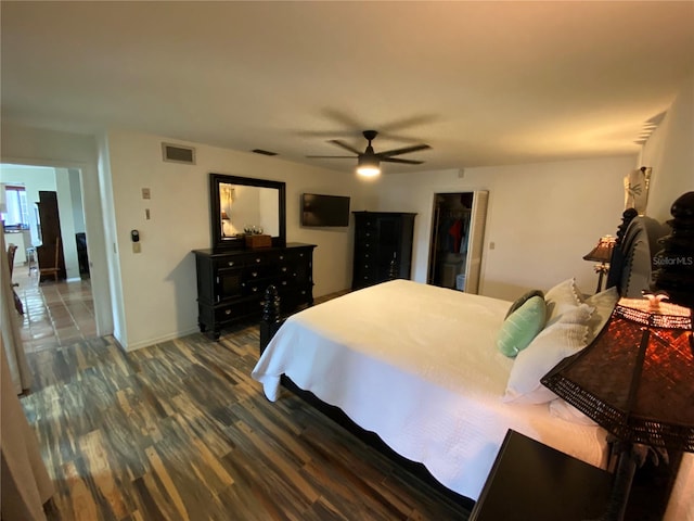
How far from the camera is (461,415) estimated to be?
4.63 ft

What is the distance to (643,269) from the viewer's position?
4.78ft

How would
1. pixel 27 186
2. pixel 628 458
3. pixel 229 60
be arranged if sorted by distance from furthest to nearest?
pixel 27 186, pixel 229 60, pixel 628 458

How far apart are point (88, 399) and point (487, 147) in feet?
14.1

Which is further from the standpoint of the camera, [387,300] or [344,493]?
[387,300]

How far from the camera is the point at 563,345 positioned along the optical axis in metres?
1.29

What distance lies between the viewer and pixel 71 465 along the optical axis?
1.77m

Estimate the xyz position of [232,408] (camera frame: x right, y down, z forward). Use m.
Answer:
(-0.89, 1.15, 2.28)

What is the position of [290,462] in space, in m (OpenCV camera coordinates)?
(-0.35, 1.26, 1.82)

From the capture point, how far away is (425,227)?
513cm

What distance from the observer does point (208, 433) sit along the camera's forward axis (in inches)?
80.3

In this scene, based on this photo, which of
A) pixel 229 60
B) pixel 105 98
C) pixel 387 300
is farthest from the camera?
pixel 387 300

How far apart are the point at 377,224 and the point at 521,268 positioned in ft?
7.53

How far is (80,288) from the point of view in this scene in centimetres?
531

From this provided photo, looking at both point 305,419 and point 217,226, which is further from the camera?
point 217,226

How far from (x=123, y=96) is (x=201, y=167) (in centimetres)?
145

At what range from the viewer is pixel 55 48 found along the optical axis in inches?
54.5

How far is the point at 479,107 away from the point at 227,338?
133 inches

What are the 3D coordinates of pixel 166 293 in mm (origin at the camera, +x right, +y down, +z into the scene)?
(-2054, 376, 3340)

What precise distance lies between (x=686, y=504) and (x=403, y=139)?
283 centimetres

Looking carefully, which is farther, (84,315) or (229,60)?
(84,315)

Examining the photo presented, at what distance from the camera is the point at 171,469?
1763 millimetres

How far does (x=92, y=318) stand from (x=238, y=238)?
2.32 meters
